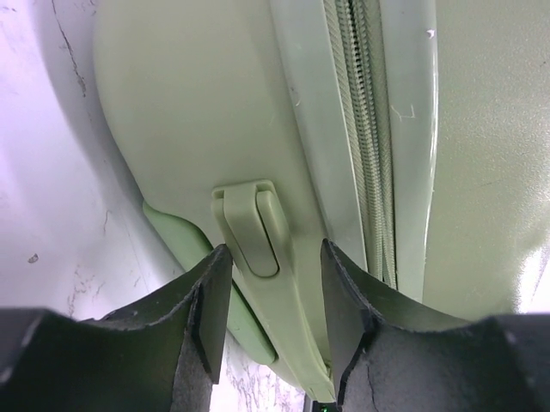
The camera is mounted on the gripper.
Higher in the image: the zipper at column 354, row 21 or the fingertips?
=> The zipper at column 354, row 21 is higher in the image.
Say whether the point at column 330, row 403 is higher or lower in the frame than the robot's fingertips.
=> The point at column 330, row 403 is lower in the frame.
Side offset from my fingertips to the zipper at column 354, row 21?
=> Probably 2.4 centimeters right.
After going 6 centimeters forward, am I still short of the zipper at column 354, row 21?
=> No
